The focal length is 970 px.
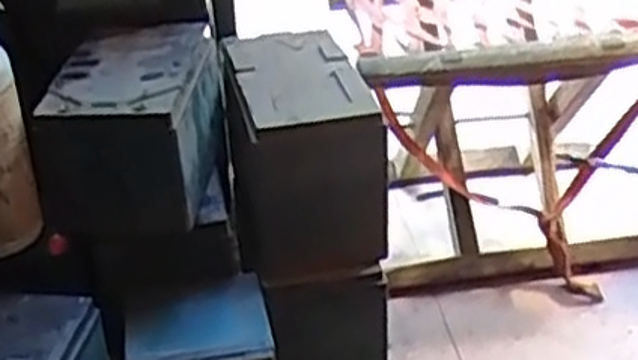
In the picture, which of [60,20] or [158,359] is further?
[60,20]

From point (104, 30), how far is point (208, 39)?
0.257 ft

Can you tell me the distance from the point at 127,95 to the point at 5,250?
0.444 ft

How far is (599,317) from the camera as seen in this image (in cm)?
87.9

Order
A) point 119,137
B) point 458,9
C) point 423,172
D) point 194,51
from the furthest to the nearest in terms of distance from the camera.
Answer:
point 423,172, point 458,9, point 194,51, point 119,137

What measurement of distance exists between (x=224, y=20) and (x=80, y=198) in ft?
0.703

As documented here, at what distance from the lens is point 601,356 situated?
839 millimetres

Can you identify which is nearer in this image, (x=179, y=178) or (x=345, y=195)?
(x=179, y=178)

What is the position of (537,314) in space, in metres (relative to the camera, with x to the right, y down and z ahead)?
(0.199, 0.121, 0.887)

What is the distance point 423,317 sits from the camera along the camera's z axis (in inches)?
34.80

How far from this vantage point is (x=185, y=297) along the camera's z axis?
0.695 metres

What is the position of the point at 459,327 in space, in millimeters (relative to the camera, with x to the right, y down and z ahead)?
(126, 132, 875)

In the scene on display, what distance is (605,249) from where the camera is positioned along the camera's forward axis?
927 mm

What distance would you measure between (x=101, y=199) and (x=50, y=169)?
1.60 inches

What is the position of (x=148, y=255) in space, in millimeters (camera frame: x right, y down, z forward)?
(-120, 53, 681)

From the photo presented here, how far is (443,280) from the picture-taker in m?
0.911

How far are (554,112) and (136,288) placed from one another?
460mm

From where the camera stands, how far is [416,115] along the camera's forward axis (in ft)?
3.077

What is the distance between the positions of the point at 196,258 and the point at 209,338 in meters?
0.067

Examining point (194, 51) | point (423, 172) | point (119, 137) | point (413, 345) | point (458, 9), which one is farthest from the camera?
point (423, 172)

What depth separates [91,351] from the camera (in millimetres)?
606

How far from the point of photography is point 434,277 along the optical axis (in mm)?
911
